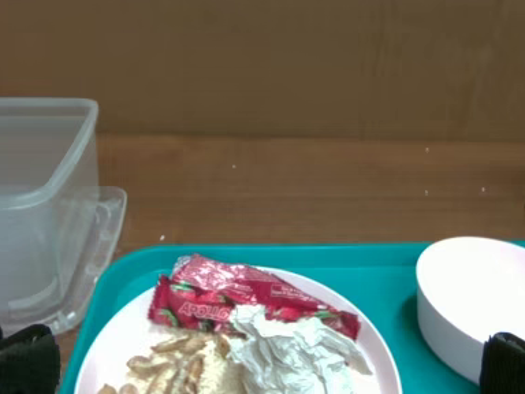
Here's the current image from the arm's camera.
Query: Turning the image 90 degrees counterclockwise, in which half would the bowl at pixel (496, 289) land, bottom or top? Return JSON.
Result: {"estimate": "top"}
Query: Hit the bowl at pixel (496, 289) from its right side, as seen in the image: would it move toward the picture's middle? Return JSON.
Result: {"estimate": "yes"}
